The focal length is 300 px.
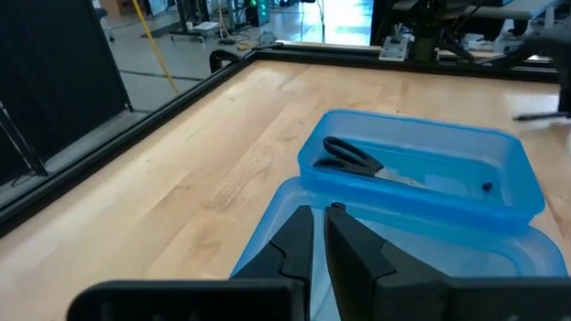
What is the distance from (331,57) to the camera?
65.7cm

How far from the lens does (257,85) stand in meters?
0.585

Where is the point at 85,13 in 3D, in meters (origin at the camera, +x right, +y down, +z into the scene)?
(-1.389, -1.026, 2.055)

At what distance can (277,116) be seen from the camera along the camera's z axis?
1.541 ft

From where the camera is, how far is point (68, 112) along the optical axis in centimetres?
203.8

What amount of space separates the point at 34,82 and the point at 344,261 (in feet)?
7.835

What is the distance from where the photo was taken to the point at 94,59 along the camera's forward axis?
2167mm

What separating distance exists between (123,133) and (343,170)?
12.09 inches

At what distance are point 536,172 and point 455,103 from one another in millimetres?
184

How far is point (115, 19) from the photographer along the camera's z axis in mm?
4777

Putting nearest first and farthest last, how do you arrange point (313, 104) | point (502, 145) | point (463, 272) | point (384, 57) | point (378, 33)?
point (463, 272), point (502, 145), point (313, 104), point (384, 57), point (378, 33)

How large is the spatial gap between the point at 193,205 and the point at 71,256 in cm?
11.5

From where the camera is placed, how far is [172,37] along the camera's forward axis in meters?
4.409

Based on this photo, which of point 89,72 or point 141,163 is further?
point 89,72

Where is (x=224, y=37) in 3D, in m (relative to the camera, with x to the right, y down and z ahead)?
(-0.844, -1.690, 4.087)

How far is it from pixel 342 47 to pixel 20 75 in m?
2.000

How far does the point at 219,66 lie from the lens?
681 mm

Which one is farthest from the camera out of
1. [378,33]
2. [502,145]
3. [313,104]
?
[378,33]

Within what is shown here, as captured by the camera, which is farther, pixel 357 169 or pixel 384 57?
pixel 384 57

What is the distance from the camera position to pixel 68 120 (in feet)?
6.708

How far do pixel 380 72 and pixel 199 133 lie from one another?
15.56 inches

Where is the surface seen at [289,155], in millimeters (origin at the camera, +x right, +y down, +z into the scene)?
(5, -6, 381)

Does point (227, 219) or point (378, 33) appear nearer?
point (227, 219)
